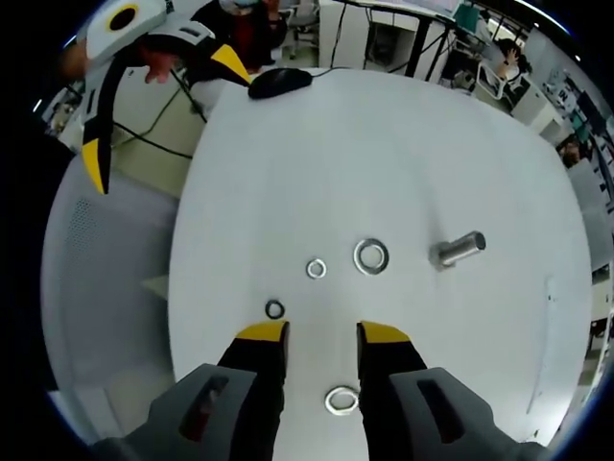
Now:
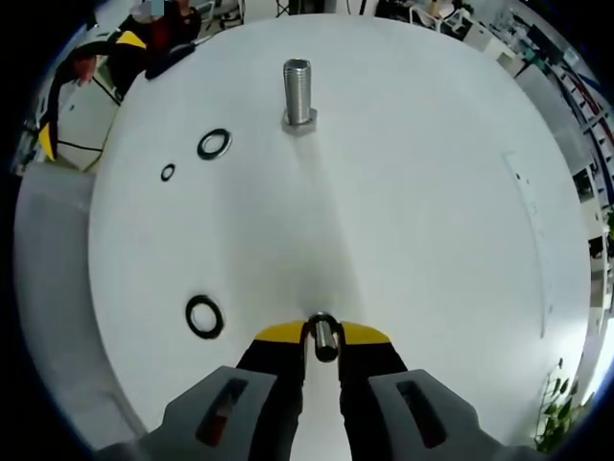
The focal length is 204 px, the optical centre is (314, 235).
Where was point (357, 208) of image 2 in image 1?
[458, 336]
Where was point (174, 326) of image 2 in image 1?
[303, 405]
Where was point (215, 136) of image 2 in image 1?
[370, 246]
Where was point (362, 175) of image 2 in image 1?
[467, 311]
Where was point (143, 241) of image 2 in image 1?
hidden
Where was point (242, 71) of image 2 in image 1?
[384, 156]
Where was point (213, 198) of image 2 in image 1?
[368, 315]
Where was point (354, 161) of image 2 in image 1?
[465, 300]
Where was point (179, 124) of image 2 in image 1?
[322, 205]
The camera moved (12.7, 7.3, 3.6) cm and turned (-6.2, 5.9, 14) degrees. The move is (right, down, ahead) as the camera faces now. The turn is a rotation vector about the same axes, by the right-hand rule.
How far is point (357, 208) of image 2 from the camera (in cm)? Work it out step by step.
Match in image 1: (458, 336)
Lens distortion: too large to triangulate
Depth ≈ 15.0 cm
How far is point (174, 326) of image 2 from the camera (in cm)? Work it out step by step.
Match in image 1: (303, 405)
Lens distortion: too large to triangulate
Depth ≈ 12.6 cm
